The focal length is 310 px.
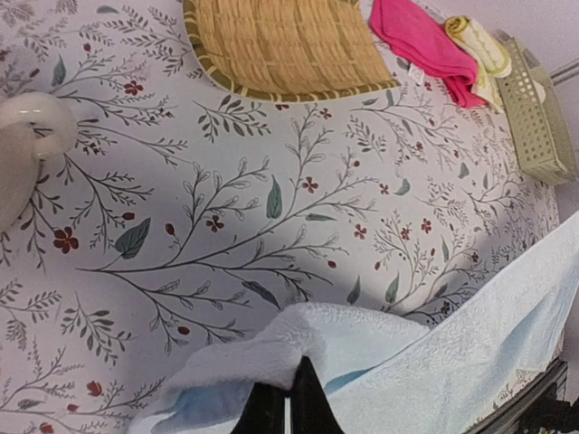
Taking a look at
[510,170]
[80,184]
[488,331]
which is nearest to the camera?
[80,184]

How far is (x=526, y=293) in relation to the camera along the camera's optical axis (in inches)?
11.26

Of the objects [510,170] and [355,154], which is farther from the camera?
[510,170]

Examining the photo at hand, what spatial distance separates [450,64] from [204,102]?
0.336m

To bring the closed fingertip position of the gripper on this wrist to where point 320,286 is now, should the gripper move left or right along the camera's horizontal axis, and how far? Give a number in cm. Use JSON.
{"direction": "right", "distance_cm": 2.7}

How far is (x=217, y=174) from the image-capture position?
22.7 centimetres

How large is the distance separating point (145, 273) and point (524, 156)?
1.979ft

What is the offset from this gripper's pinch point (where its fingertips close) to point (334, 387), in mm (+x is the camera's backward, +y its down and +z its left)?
(-94, 68, -32)

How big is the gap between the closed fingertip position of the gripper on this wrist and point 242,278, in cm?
13.0

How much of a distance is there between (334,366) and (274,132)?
18.8 centimetres

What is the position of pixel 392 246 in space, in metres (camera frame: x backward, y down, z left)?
(-0.283, 0.032, -0.101)

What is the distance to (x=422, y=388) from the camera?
0.231 m

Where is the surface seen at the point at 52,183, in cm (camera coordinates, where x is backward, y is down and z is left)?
(-17.4, -2.0, 16.5)

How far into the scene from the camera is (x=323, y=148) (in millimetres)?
271

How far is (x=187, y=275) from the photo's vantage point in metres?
0.204

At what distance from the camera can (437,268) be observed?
30.5 centimetres

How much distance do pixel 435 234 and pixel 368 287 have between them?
11.3 centimetres

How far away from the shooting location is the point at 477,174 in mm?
376

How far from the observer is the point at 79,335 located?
0.164m

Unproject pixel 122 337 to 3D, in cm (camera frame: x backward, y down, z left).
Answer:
(-17.6, 8.4, 11.0)

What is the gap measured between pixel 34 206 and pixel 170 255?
0.352 ft

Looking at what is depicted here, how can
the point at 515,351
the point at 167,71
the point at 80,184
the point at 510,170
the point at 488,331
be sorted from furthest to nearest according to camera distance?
the point at 510,170 → the point at 515,351 → the point at 488,331 → the point at 167,71 → the point at 80,184

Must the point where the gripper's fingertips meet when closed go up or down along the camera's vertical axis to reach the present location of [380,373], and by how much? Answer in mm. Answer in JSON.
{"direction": "down", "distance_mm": 73}

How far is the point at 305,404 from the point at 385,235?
23.6cm

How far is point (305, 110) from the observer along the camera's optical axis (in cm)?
27.1

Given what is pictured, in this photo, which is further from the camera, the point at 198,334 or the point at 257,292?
the point at 257,292

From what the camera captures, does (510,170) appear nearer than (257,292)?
No
